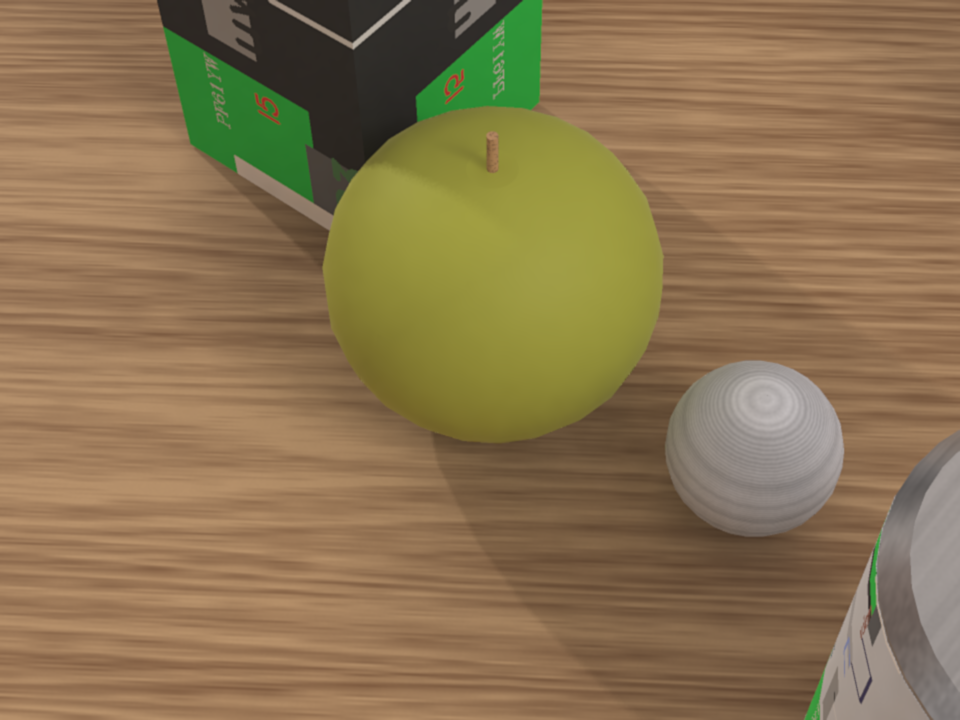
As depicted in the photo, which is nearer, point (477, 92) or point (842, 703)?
point (842, 703)

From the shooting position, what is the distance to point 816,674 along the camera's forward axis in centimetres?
34.2

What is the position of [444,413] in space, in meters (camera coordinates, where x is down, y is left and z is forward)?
(0.012, 0.008, 0.342)

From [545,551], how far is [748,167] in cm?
13.3

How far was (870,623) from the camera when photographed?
9.49 inches

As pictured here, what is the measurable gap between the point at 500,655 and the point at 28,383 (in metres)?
0.14

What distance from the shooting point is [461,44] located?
0.39 meters

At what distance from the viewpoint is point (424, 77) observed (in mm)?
383

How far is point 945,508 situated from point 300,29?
192 millimetres

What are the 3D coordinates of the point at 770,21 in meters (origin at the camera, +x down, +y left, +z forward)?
(-0.101, -0.086, 0.463)

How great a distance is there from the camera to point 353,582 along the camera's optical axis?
0.36 metres

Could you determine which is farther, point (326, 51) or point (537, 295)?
point (326, 51)

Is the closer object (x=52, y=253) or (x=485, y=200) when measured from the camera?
(x=485, y=200)

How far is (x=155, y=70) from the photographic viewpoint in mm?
454

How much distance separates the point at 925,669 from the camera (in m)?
0.23

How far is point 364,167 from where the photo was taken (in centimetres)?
35.1

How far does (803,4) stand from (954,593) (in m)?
0.28
